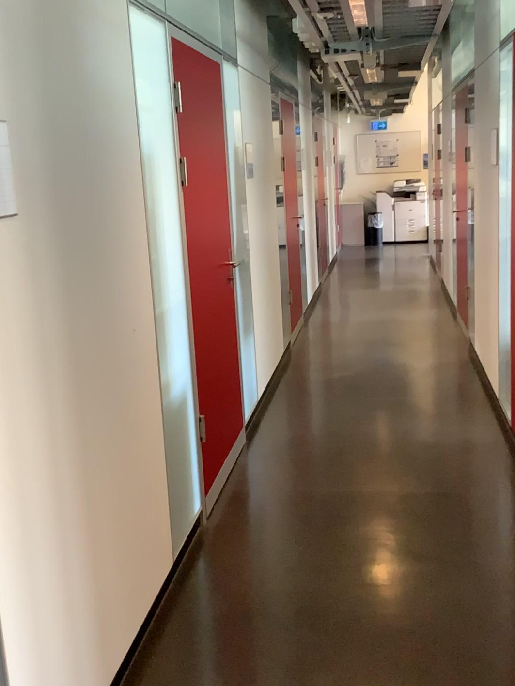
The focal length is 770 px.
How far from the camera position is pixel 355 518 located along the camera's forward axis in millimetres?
3464

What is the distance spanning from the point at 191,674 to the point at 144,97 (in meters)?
1.95

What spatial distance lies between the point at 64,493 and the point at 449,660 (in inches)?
52.5

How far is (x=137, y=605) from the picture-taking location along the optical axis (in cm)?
268

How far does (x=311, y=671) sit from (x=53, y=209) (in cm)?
161

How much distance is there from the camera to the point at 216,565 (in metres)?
3.15

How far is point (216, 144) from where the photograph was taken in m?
3.85

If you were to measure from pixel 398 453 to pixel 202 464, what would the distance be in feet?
3.85

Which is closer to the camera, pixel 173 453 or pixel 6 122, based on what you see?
pixel 6 122

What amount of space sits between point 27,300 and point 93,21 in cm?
97

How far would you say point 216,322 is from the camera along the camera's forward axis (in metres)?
3.82

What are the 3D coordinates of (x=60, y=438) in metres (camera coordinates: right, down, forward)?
(-0.51, 0.25, 2.06)

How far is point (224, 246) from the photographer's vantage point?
12.9 ft

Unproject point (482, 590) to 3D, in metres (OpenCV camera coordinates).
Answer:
(0.82, 0.90, 2.84)

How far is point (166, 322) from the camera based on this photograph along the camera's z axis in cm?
297

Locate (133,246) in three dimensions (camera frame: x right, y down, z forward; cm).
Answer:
(-42, -33, 263)

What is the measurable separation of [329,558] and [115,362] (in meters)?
1.28

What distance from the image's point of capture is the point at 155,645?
8.78 ft

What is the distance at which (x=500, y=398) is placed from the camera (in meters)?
4.44
